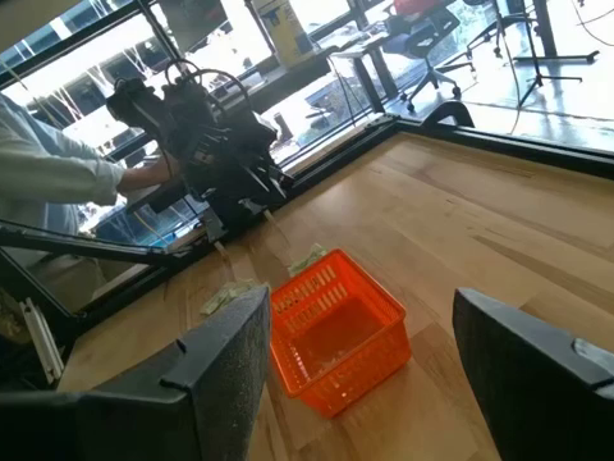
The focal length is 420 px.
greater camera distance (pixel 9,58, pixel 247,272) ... pixel 9,58
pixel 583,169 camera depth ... 17.1 inches
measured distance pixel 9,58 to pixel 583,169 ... 133.2 inches
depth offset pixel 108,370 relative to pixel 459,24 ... -102.4 inches
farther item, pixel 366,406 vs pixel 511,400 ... pixel 366,406
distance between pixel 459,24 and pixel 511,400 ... 146.7 inches
